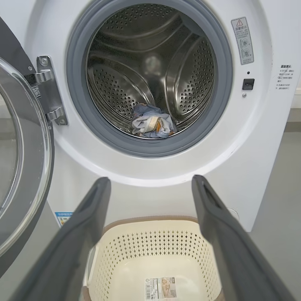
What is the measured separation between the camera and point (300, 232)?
1.940ft

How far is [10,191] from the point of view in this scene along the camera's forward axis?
1.007ft

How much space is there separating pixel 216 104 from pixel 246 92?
0.200 ft

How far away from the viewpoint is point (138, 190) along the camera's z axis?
1.662 ft

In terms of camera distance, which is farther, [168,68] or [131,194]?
[168,68]

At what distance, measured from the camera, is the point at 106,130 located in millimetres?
444

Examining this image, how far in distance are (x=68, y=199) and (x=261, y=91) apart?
1.670 ft

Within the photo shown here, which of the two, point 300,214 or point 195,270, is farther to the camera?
point 300,214

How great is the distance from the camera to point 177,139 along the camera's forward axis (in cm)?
46.3

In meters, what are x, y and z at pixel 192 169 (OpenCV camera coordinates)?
(0.101, 0.047, 0.489)

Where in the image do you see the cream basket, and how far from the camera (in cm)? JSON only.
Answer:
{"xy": [153, 259], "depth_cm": 55.1}

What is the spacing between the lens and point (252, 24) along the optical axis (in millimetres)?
327

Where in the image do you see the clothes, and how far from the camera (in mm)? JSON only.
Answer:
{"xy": [151, 122], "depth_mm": 515}

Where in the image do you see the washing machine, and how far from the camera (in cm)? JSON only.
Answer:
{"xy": [266, 137], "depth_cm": 42.1}

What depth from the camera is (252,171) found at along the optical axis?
466 mm

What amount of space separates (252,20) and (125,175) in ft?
1.321

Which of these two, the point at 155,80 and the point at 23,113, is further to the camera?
the point at 155,80

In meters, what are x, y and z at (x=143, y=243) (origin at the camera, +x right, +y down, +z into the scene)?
(-0.018, 0.246, 0.543)

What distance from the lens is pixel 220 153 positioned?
0.461 m

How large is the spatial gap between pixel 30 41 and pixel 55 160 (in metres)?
0.239
